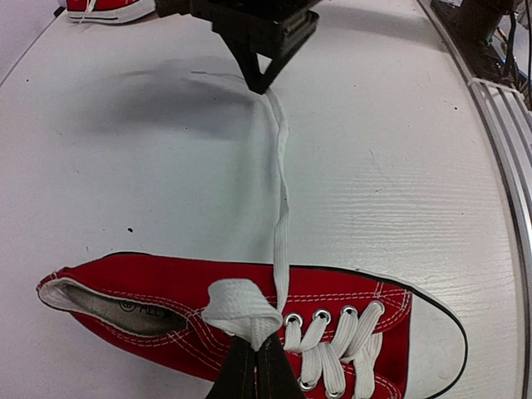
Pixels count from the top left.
how far do the fingers have to go forward to get to the red shoe near (x=143, y=302)
Answer:
~3.2 centimeters
Which way is the red shoe near (x=143, y=302) from the fingertips, left or right, and how far?
Answer:
Left: 6.0 centimeters
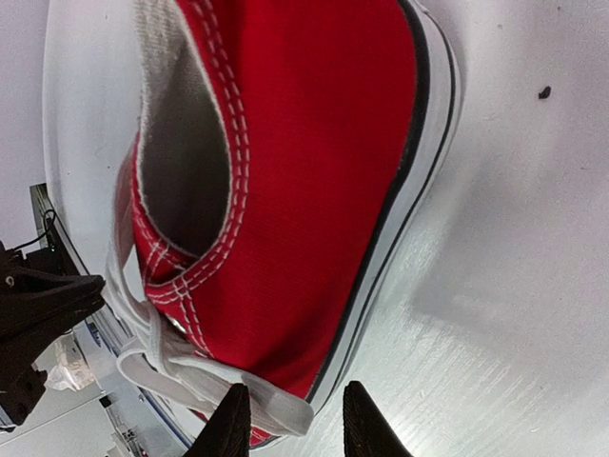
Which way is the red shoe from the fingertips, left or right, and how far?
Answer:
Left: 0.2 centimeters
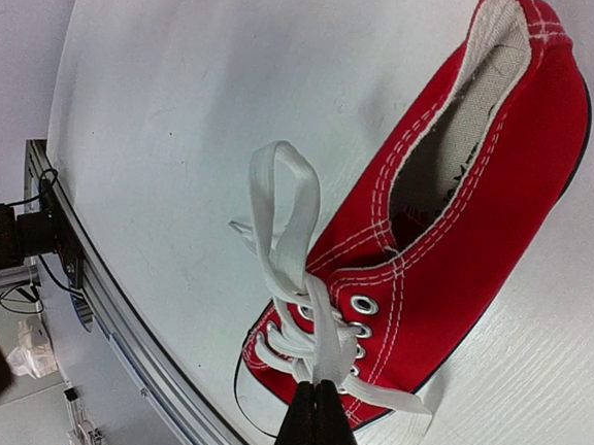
Which way is the shoe from the fingertips, left or right, and how far?
Answer:
Right: 2.9 centimeters
